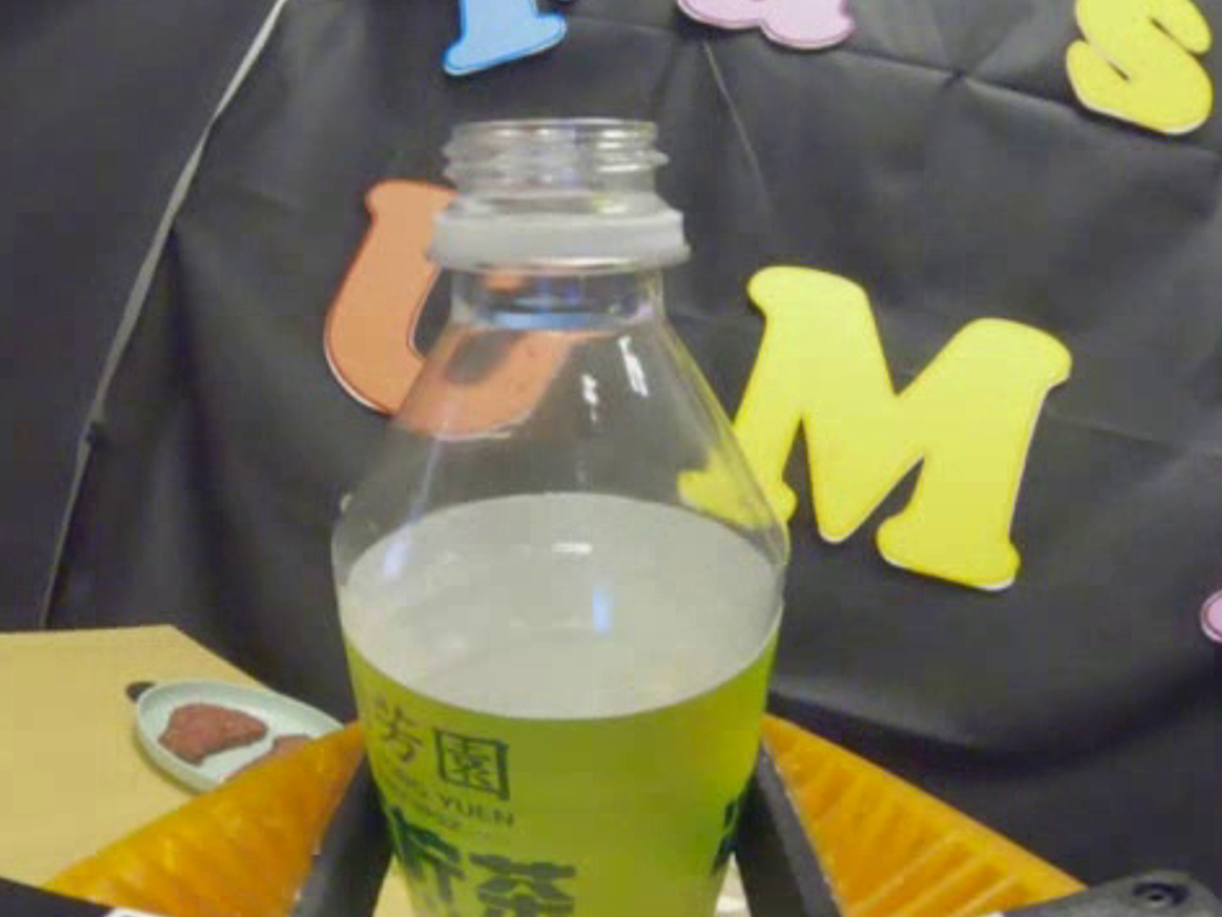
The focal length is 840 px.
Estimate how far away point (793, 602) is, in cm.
71.2
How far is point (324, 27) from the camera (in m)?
1.048
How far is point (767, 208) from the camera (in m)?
0.809
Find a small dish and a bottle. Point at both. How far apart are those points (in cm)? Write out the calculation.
Small dish: pixel (280, 711), depth ≈ 69.8 cm
Bottle: pixel (557, 537), depth ≈ 9.8 cm
Difference across the image ≈ 42.1 cm
Depth difference = 69.8 − 9.8 = 60.0 cm
Distance = √(difference across the image² + depth difference²) = √(42.1² + 60.0²) = 73.3 cm
